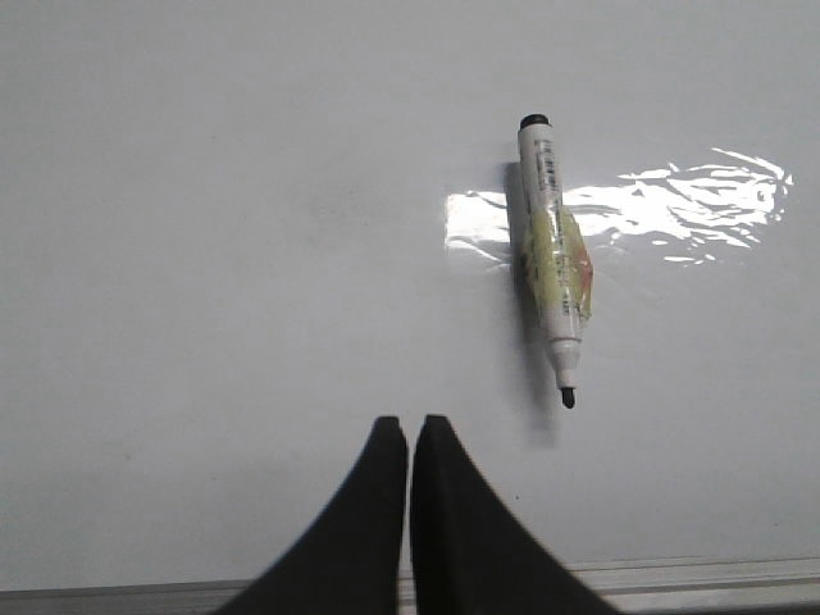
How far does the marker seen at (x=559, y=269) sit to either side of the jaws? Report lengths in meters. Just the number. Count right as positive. +0.06
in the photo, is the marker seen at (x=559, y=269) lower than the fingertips no
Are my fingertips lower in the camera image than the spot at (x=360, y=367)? yes
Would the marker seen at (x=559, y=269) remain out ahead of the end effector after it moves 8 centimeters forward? yes
